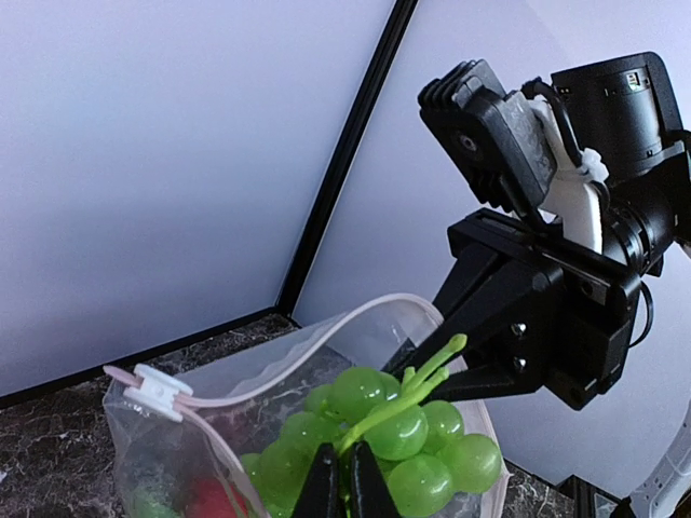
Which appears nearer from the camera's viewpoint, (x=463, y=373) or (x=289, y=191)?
(x=463, y=373)

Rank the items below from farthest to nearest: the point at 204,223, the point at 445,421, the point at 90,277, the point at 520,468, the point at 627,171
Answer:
the point at 520,468 > the point at 204,223 > the point at 90,277 > the point at 627,171 > the point at 445,421

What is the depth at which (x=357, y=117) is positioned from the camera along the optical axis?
0.68 metres

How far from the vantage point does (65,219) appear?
32.5 centimetres

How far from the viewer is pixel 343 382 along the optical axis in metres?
0.11

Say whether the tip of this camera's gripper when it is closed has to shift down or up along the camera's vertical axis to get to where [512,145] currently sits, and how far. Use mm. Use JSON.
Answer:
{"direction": "up", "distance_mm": 90}

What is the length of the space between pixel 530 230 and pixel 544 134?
0.06 meters

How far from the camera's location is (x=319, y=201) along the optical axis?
2.420ft

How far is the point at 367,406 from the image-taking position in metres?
0.10

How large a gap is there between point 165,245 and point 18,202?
219 millimetres

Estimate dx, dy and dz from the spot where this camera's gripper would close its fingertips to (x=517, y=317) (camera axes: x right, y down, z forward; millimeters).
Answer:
(68, -32, 39)

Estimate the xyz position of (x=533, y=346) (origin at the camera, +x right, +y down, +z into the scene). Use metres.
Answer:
(0.084, 0.037, 0.139)

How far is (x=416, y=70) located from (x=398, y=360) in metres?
0.65

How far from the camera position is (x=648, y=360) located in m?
0.47

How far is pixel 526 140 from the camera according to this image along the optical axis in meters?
0.10

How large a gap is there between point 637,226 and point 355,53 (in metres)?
0.59

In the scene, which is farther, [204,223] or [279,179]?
[279,179]

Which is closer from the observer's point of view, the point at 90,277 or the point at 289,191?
the point at 90,277

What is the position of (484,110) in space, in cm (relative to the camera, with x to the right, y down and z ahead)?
(4.4, -4.5, 9.9)

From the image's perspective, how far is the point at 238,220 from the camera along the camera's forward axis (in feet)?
1.89

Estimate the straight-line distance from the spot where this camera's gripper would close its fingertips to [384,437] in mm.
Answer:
12

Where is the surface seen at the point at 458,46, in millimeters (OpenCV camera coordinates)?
(227, -396, 584)

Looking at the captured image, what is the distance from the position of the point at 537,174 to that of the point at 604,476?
771 millimetres

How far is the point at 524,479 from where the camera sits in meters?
0.51

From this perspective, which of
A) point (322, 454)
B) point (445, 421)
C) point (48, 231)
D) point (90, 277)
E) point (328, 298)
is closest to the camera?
point (322, 454)

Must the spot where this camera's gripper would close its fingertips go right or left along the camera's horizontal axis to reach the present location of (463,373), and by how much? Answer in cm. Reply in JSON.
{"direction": "right", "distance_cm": 5.5}

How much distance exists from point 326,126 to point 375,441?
2.054ft
